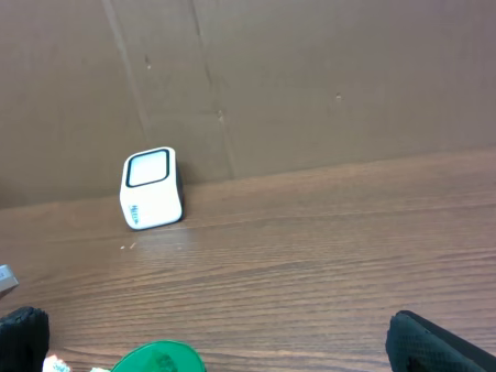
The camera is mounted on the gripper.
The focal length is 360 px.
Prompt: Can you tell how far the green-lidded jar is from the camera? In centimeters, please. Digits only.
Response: 20.1

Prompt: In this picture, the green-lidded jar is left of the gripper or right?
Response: left

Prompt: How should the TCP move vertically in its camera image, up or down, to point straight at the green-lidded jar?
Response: down

